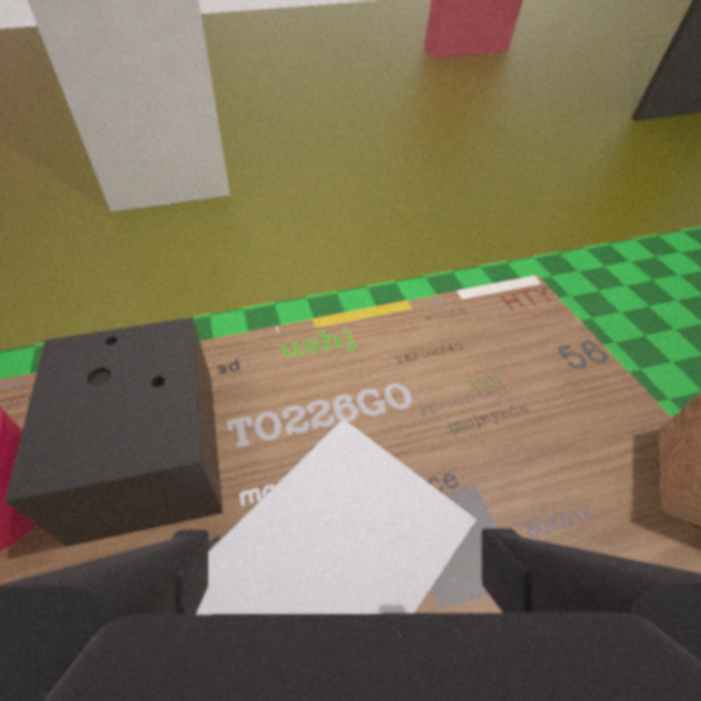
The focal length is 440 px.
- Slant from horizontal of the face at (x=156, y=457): 0 deg
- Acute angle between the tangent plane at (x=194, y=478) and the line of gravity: 0 deg
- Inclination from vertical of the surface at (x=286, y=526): 90 deg
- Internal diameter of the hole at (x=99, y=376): 0.01 m
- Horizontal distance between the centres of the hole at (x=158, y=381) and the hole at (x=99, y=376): 0.03 m
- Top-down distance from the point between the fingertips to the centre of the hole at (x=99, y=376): 0.14 m
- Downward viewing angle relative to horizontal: 49 deg
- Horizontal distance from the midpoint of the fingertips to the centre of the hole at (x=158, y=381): 0.12 m
